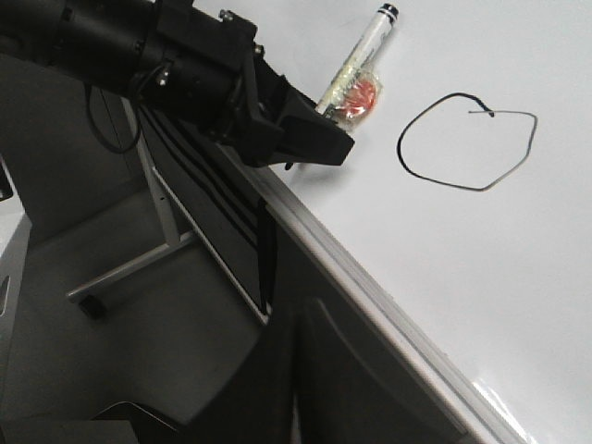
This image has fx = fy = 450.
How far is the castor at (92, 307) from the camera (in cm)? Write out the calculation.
Actual size: about 7.2 cm
Edge pixels: (83, 298), (102, 317)
Size in pixels = sqrt((102 - 83)^2 + (317 - 298)^2) = 27 px
Distance from the camera = focal length * actual size / size in pixels = 450 * 7.2 / 27 = 120.0 cm
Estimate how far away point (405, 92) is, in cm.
32.5
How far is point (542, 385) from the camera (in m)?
0.252
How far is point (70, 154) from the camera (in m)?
1.152
